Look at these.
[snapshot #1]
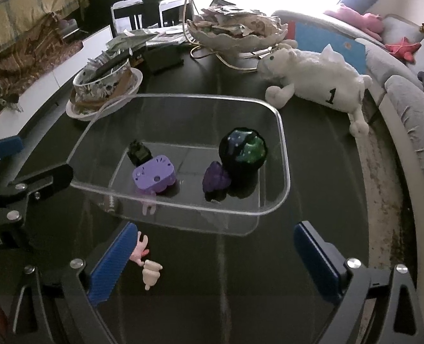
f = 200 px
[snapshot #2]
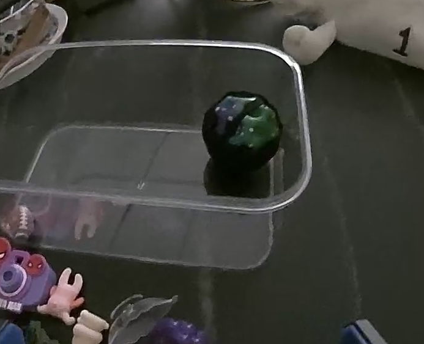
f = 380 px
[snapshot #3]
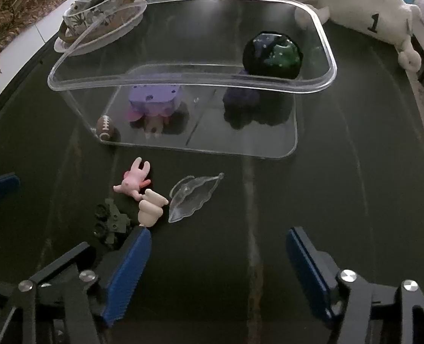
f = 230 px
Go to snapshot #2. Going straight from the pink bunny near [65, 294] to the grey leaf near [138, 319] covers 5.7 centimeters.
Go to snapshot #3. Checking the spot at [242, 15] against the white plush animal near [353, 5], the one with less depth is the spot at [242, 15].
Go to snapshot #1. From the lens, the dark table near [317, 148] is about 30.8 centimeters away.
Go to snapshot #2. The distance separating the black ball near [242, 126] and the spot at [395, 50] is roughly 28.5 centimeters.
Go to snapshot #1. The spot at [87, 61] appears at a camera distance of 38.1 centimeters.
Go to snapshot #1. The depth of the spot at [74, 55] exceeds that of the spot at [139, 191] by 70.7 centimeters.
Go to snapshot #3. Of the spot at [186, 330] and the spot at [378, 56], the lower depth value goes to the spot at [186, 330].
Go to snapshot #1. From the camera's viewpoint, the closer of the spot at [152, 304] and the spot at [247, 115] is the spot at [152, 304].
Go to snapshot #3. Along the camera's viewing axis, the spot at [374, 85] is 24.6 centimeters out.
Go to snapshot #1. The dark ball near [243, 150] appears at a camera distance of 23.3 centimeters.
